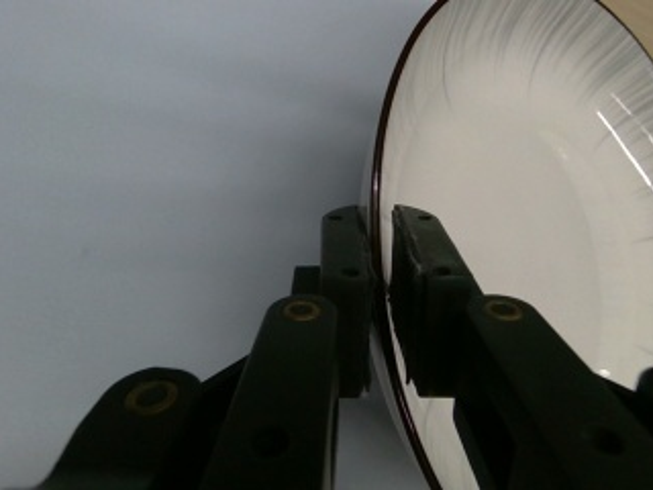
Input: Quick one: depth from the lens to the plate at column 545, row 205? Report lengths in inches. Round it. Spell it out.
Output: seven inches
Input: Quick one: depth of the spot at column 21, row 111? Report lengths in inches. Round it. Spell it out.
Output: five inches
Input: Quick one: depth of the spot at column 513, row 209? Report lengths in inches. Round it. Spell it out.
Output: seven inches
